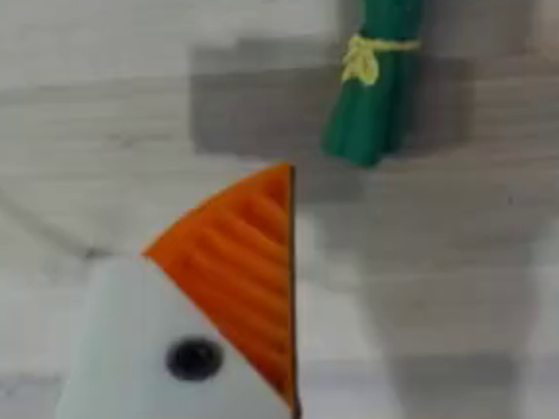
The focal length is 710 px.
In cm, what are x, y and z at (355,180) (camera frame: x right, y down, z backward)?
(3.1, -1.2, -28.4)

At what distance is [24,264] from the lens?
305 millimetres

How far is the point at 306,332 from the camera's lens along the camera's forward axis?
0.311 metres

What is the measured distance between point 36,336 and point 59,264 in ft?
0.129

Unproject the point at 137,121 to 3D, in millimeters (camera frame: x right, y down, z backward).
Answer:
(-55, -34, -277)

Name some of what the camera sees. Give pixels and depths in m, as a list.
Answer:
- vegetable [386,14]: 0.241 m

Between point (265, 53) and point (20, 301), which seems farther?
point (20, 301)

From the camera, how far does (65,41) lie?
0.266m

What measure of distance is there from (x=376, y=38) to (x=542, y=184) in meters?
0.093

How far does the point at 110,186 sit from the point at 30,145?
3.5 centimetres

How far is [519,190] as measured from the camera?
284mm

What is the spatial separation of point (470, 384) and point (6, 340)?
0.209 metres

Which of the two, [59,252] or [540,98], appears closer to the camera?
[540,98]

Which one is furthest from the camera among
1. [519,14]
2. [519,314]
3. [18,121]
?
[519,314]

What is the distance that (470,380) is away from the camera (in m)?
0.316

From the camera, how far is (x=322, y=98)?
27.0cm

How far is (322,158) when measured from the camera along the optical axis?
0.280 metres

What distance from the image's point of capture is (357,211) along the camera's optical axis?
290 millimetres
